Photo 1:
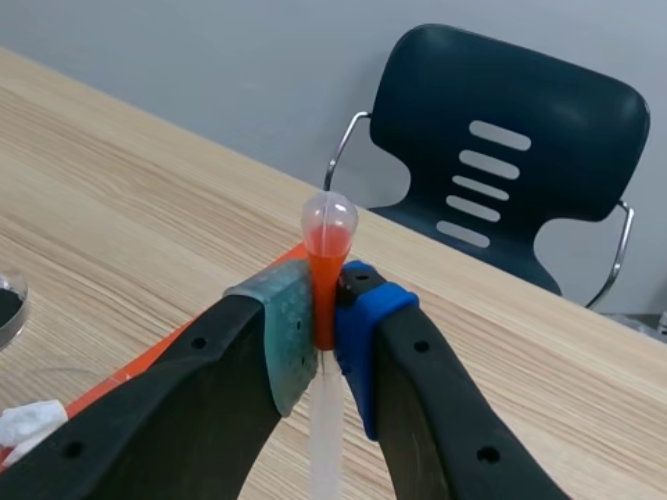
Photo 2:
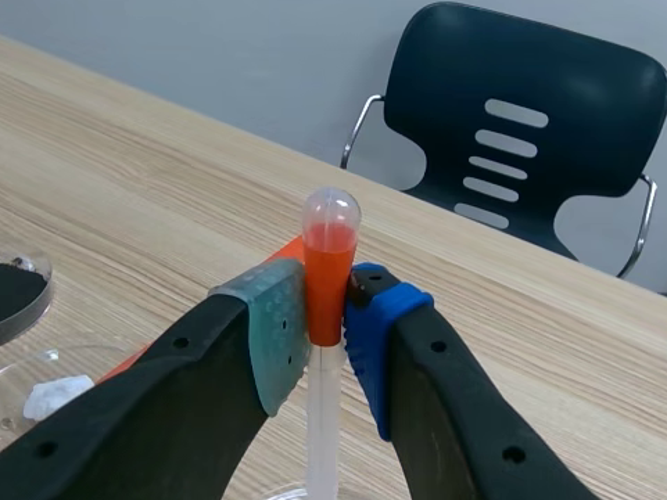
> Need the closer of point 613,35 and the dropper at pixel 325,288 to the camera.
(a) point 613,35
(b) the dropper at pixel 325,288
b
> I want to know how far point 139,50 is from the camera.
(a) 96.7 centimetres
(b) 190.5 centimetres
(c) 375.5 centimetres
a
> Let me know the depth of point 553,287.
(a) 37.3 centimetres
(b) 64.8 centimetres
a
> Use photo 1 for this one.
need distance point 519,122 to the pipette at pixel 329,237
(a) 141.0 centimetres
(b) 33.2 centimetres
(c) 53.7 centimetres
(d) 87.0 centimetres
d
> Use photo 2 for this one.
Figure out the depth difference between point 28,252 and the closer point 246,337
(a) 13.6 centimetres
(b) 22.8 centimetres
b
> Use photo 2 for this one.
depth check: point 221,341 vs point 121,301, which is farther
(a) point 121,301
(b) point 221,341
a
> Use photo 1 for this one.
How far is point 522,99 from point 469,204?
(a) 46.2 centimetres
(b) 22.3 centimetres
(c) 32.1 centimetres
b
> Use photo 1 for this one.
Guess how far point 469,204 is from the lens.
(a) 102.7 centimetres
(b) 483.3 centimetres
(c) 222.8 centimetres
a
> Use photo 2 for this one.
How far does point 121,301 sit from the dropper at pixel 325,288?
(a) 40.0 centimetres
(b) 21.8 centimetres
b
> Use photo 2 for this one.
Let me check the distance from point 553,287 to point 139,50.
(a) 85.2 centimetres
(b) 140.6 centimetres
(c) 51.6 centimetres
a
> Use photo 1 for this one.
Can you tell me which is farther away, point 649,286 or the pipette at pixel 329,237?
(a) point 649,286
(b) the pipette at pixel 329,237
a
